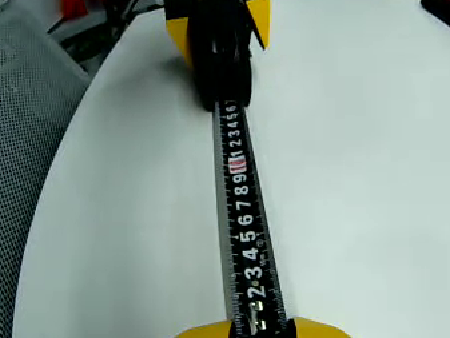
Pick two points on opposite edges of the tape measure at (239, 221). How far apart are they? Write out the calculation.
True size ~ 2.5 cm
Edges: (220, 225), (265, 216)
Apparent size = sqrt((265 - 220)**2 + (225 - 216)**2) = 46 px
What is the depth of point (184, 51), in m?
0.228
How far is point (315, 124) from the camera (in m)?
0.202
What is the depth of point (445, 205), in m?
0.154
